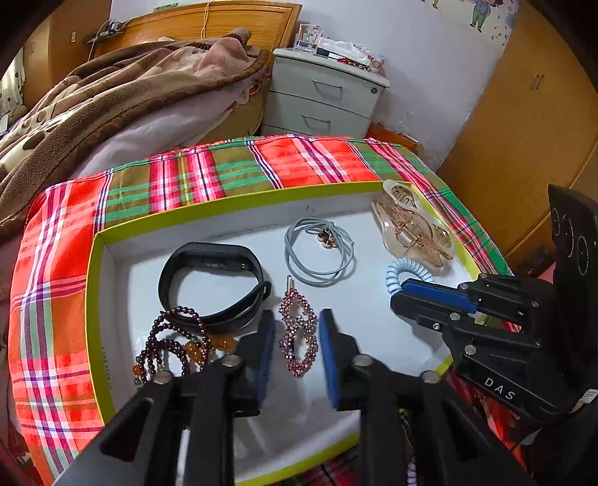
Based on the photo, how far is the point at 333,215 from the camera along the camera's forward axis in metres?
0.194

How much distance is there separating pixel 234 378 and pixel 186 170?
0.629ft

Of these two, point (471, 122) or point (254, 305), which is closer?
point (254, 305)

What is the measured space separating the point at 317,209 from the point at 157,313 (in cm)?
14.0

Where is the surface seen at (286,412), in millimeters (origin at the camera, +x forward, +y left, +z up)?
(104, 5, -84)

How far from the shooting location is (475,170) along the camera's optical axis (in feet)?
2.694

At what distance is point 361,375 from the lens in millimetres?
71

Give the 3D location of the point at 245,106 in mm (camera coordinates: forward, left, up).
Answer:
(621, 164, 491)

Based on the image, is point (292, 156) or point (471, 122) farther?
point (471, 122)

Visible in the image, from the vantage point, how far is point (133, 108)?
0.879 feet

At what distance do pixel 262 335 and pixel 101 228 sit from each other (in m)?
0.156

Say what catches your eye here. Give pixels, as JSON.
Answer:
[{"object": "tray", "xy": [98, 298]}, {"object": "bed", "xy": [111, 97]}]

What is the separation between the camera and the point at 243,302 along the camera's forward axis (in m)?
0.116

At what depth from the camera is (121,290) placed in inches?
4.63

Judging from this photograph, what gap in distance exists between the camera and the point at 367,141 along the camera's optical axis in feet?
1.022

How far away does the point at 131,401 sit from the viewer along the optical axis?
0.051 metres

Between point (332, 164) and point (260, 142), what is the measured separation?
8.6 centimetres
